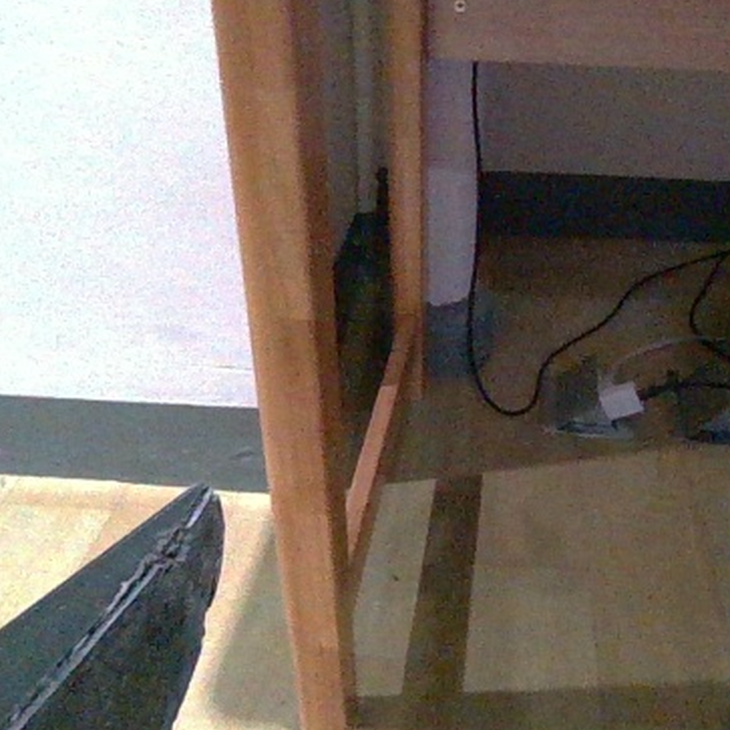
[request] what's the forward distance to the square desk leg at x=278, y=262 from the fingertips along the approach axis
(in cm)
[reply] 28.1cm
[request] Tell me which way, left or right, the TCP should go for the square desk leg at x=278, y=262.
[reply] Left
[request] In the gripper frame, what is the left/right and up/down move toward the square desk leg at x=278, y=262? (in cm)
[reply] 10.0cm to the left, 8.7cm down
